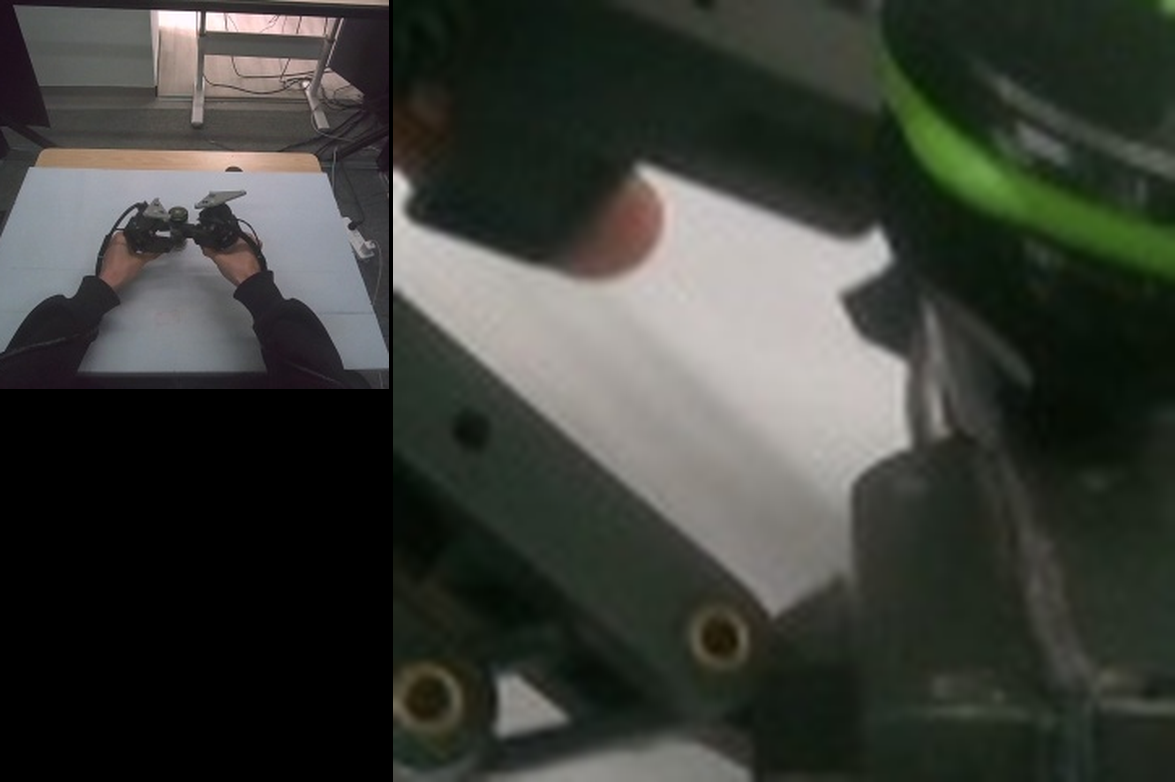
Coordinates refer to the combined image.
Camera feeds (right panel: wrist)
the spot at x=554, y=86 distance to camera (millimeters):
142
the spot at x=591, y=349 camera distance (millimeters):
232
the spot at x=1163, y=312 distance from viewpoint (millimeters):
88
depth reading for the spot at x=396, y=251 (millimeters):
248
farther target (the spot at x=629, y=146, the spot at x=1096, y=530):
spot at x=629, y=146
